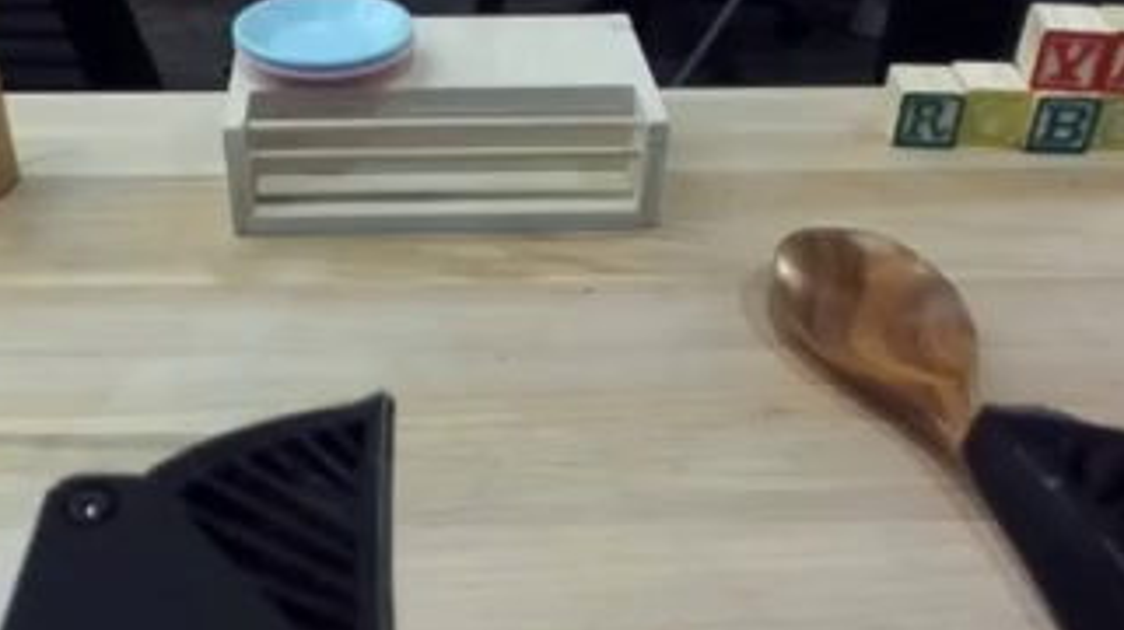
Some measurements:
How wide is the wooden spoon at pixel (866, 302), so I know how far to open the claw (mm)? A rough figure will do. 89 millimeters
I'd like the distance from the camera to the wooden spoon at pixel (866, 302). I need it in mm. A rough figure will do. 473 millimeters
